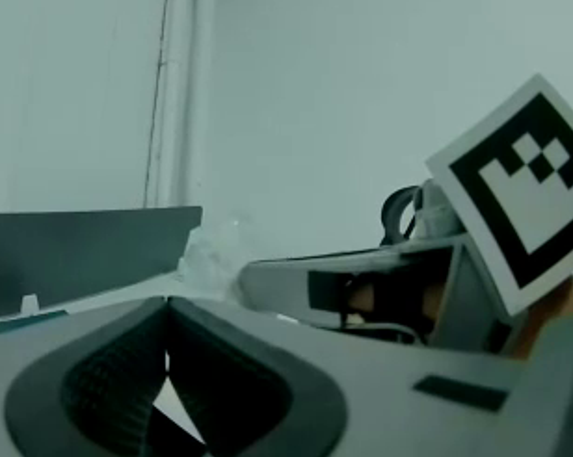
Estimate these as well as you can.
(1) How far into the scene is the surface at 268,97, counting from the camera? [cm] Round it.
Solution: 115 cm.
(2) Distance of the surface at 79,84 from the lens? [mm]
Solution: 565 mm.
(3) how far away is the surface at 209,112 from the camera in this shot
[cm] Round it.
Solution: 118 cm.
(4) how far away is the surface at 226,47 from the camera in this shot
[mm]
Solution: 1137 mm.
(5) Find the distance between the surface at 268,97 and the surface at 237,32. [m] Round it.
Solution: 0.38 m.
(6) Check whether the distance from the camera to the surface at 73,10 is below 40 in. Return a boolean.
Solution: True
